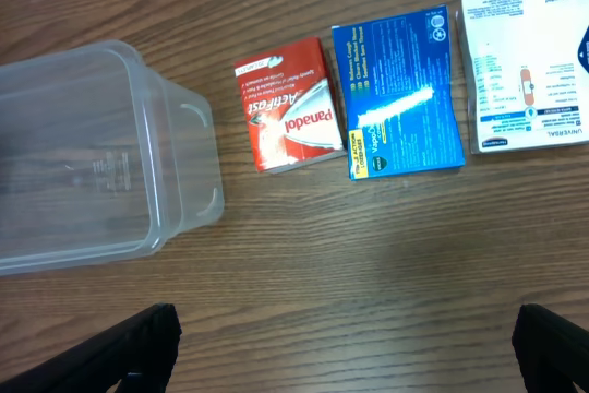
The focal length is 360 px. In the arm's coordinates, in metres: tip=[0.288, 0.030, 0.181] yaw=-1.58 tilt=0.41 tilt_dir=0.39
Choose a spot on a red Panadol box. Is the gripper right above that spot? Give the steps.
Red Panadol box: pixel (287, 104)
Where the gripper would land: (382, 225)
Error right in the picture: about -0.070 m
Error up in the picture: about 0.092 m
Picture right, in the arm's axes = (cos(yaw), sin(yaw)) = (cos(-1.58), sin(-1.58)) = (-0.009, -1.000)
Picture up, in the arm's axes = (-sin(yaw), cos(yaw)) = (1.000, -0.009)
Move = error right * picture right + error up * picture up = -0.070 * (-0.009, -1.000) + 0.092 * (1.000, -0.009) = (0.093, 0.069) m
Target = tip + move = (0.288, 0.030) + (0.093, 0.069) = (0.381, 0.099) m
Distance to move = sqrt(0.093^2 + 0.069^2) = 0.116 m
Lined up (within 0.02 m)? 0.116 >= 0.02, so no
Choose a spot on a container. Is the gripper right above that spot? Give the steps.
Container: pixel (94, 164)
Where the gripper would land: (382, 225)
Error right in the picture: about -0.273 m
Error up in the picture: about 0.049 m
Picture right, in the arm's axes = (cos(yaw), sin(yaw)) = (cos(-1.58), sin(-1.58)) = (-0.009, -1.000)
Picture up, in the arm's axes = (-sin(yaw), cos(yaw)) = (1.000, -0.009)
Move = error right * picture right + error up * picture up = -0.273 * (-0.009, -1.000) + 0.049 * (1.000, -0.009) = (0.051, 0.273) m
Target = tip + move = (0.288, 0.030) + (0.051, 0.273) = (0.339, 0.303) m
Distance to move = sqrt(0.051^2 + 0.273^2) = 0.278 m
Lined up (within 0.02 m)? 0.278 >= 0.02, so no
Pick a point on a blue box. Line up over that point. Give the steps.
Blue box: pixel (398, 93)
Where the gripper would land: (382, 225)
Error right in the picture: about 0.012 m
Error up in the picture: about 0.097 m
Picture right, in the arm's axes = (cos(yaw), sin(yaw)) = (cos(-1.58), sin(-1.58)) = (-0.009, -1.000)
Picture up, in the arm's axes = (-sin(yaw), cos(yaw)) = (1.000, -0.009)
Move = error right * picture right + error up * picture up = 0.012 * (-0.009, -1.000) + 0.097 * (1.000, -0.009) = (0.097, -0.013) m
Target = tip + move = (0.288, 0.030) + (0.097, -0.013) = (0.385, 0.017) m
Distance to move = sqrt(0.097^2 + (-0.013)^2) = 0.098 m
Lined up already (within 0.02 m)? 0.098 >= 0.02, so no
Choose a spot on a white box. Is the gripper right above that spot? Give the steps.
White box: pixel (532, 71)
Where the gripper would land: (382, 225)
Error right in the picture: about 0.097 m
Error up in the picture: about 0.106 m
Picture right, in the arm's axes = (cos(yaw), sin(yaw)) = (cos(-1.58), sin(-1.58)) = (-0.009, -1.000)
Picture up, in the arm's axes = (-sin(yaw), cos(yaw)) = (1.000, -0.009)
Move = error right * picture right + error up * picture up = 0.097 * (-0.009, -1.000) + 0.106 * (1.000, -0.009) = (0.105, -0.098) m
Target = tip + move = (0.288, 0.030) + (0.105, -0.098) = (0.393, -0.068) m
Distance to move = sqrt(0.105^2 + (-0.098)^2) = 0.144 m
Lined up (within 0.02 m)? 0.144 >= 0.02, so no
